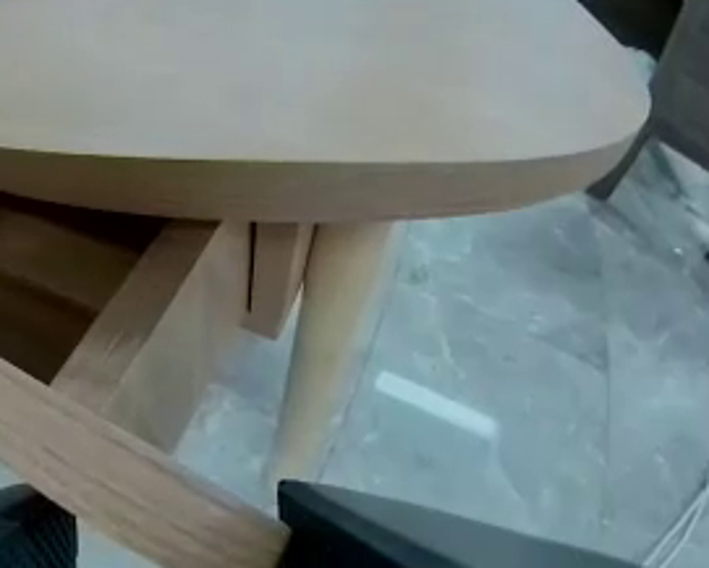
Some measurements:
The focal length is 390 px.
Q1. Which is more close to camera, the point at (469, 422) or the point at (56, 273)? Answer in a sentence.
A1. The point at (56, 273) is the nearer one.

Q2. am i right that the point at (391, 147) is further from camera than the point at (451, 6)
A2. Nope

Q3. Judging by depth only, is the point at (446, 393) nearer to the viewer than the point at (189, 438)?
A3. Nope

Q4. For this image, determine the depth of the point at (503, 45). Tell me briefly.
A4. Somewhere near 13.1 cm.

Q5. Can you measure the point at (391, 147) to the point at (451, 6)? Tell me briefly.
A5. About 12.1 cm.

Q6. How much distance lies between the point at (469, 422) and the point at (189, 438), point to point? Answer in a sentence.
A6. It's about 37.0 cm.

